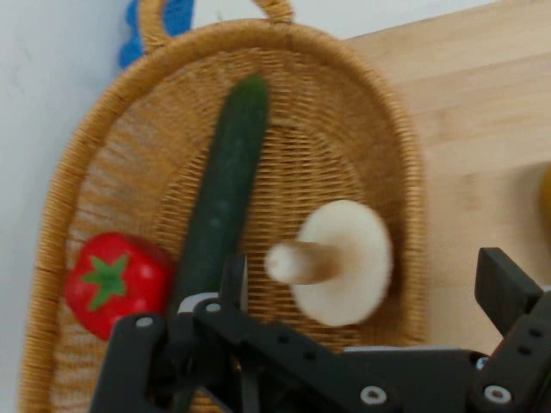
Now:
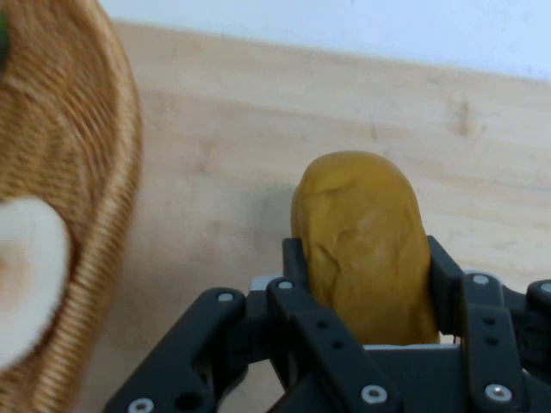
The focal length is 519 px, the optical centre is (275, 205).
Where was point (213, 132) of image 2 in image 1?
[440, 105]
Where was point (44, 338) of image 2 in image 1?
[389, 292]
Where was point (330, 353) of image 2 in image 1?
on the gripper
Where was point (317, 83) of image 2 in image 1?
[519, 30]
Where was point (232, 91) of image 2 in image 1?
[445, 65]
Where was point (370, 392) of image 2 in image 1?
on the gripper
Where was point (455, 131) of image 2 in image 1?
out of view
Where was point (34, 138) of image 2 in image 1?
[306, 156]
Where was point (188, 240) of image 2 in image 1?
[452, 197]
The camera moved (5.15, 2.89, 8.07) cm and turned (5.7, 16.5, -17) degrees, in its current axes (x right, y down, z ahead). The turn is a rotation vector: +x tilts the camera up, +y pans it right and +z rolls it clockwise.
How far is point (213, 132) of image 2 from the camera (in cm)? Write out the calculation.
Match in image 1: (440, 105)
Lens distortion: small
With the camera's turn undone = (440, 105) rotated by (-5.7, -16.5, 17) degrees = (299, 189)
Disparity in x = 299 - 213 = 86 px
Pixels from centre = 299 - 275 = 24 px
Depth = (focal length * move right - pixels from centre * move ahead) / disparity = (519 * 5.15 - 24 * 8.07) / 86 = (2672.85 - 193.68) / 86 = 2479.17 / 86 = 28.8 cm
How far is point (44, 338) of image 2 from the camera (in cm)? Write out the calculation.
Match in image 1: (389, 292)
Lens distortion: small
With the camera's turn undone = (389, 292) rotated by (-5.7, -16.5, 17) degrees = (202, 352)
Disparity in x = 202 - 44 = 158 px
Pixels from centre = 202 - 275 = -73 px
Depth = (focal length * move right - pixels from centre * move ahead) / disparity = (519 * 5.15 - (-73) * 8.07) / 158 = (2672.85 - (-589.11)) / 158 = 3261.96 / 158 = 20.6 cm
